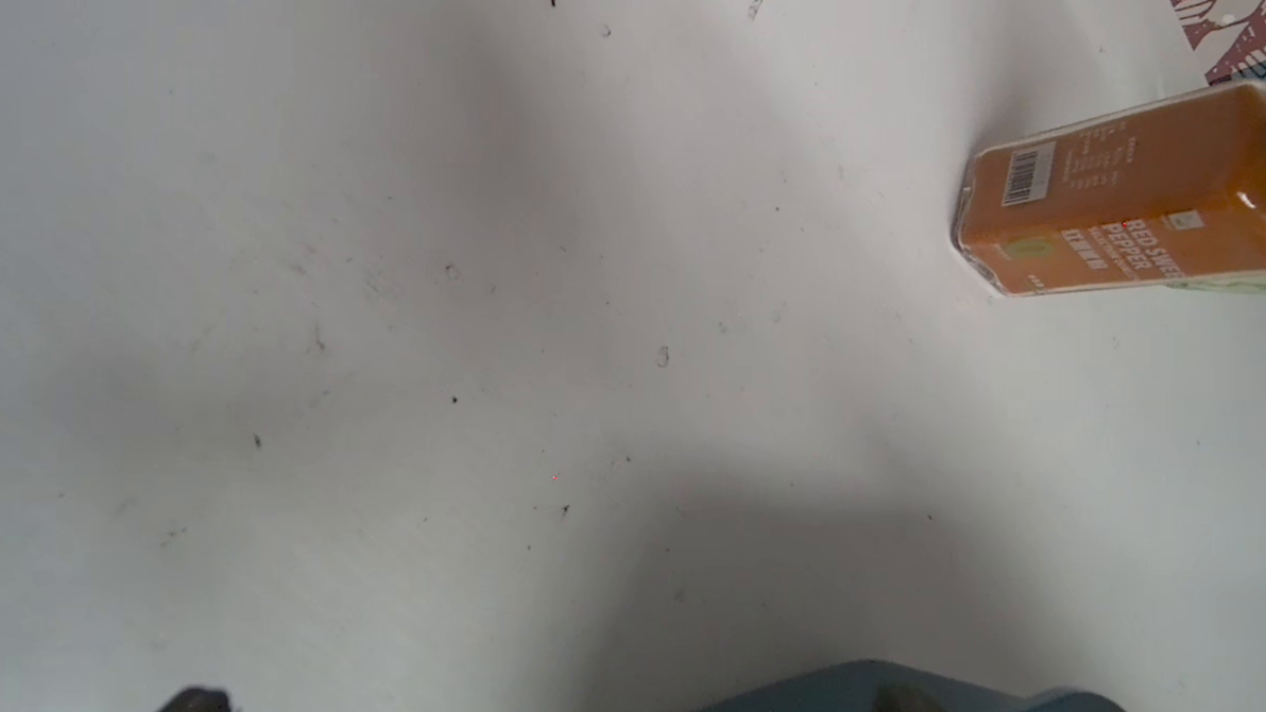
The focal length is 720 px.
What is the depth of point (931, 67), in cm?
27.0
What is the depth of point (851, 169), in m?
0.241
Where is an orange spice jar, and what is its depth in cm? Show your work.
Pixel: (1242, 184)
Opposite edges: (1182, 95), (1193, 284)
Apparent size = sqrt((1193 - 1182)^2 + (284 - 95)^2) = 189 px
Actual size ≈ 5.5 cm
Depth = focal length * actual size / apparent size = 720 * 5.5 / 189 = 21.0 cm
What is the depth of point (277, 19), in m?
0.152
